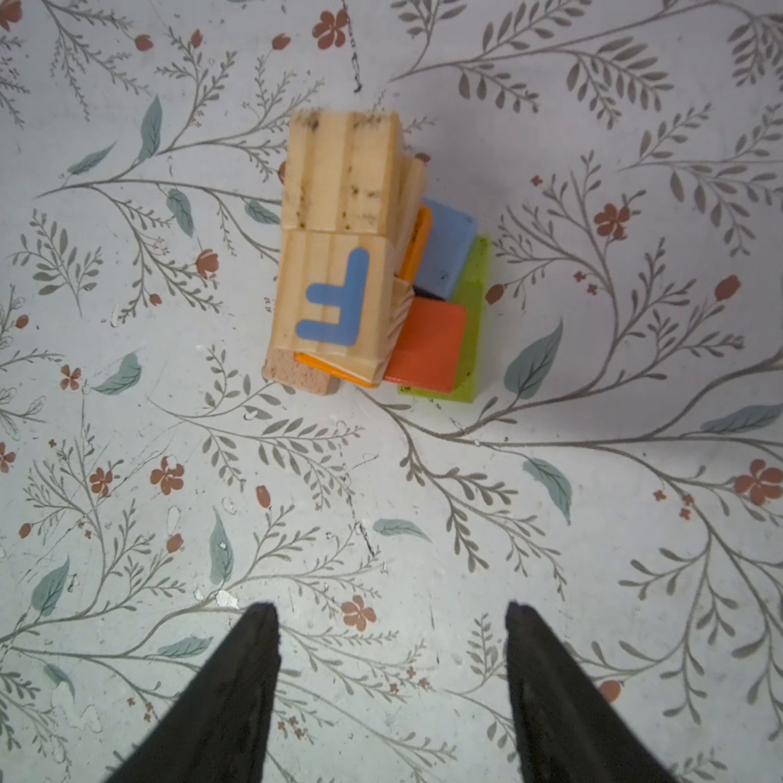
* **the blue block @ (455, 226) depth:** 6.0 in
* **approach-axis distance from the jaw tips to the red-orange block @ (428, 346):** 3.1 in
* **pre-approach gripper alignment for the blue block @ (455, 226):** right: 0.9 in; up: 2.5 in
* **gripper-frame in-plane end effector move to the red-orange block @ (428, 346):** right: 0.6 in; up: 1.1 in
